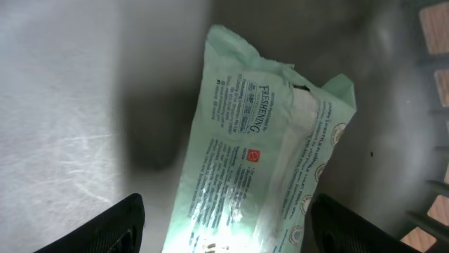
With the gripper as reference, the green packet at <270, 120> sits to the right.
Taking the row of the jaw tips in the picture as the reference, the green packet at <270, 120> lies above it.
